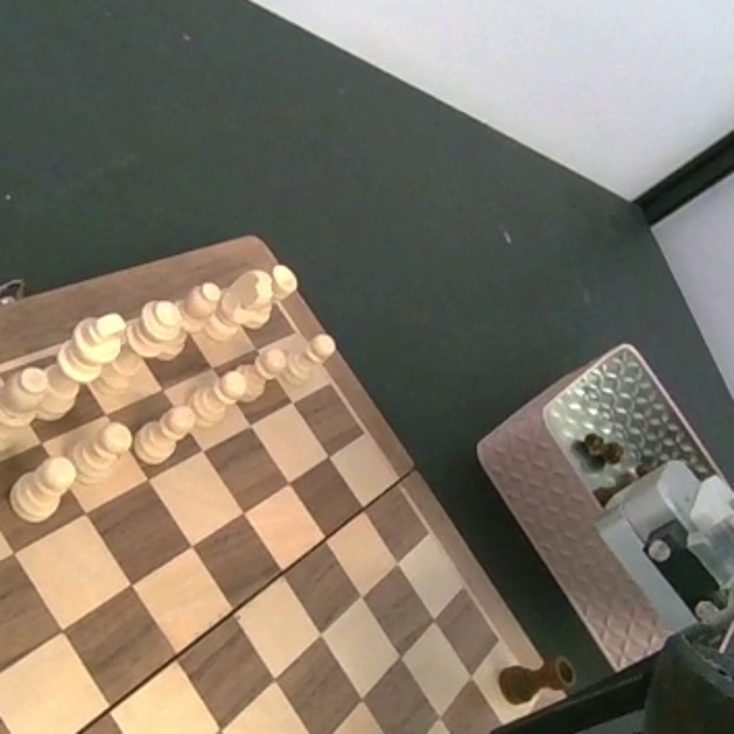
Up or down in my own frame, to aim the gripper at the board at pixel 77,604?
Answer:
down
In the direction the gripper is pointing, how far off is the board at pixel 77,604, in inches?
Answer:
5.5 inches
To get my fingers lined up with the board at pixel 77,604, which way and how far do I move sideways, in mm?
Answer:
left: 67 millimetres
